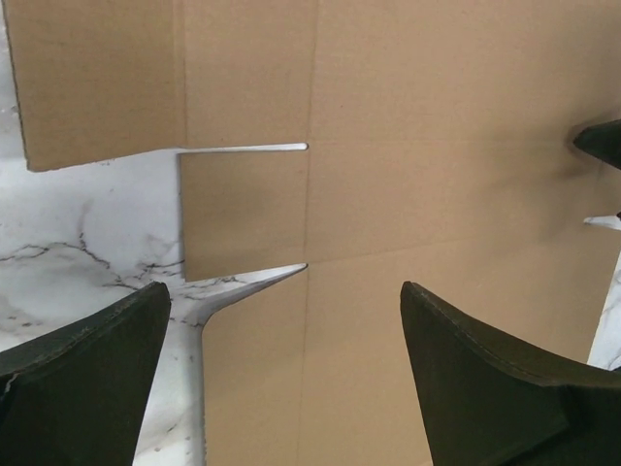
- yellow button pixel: not in view
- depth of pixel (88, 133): 5.8 inches
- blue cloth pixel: no blue cloth in this image
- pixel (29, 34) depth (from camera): 5.1 inches
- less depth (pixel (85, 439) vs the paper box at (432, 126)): pixel (85, 439)
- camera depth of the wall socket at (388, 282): not in frame
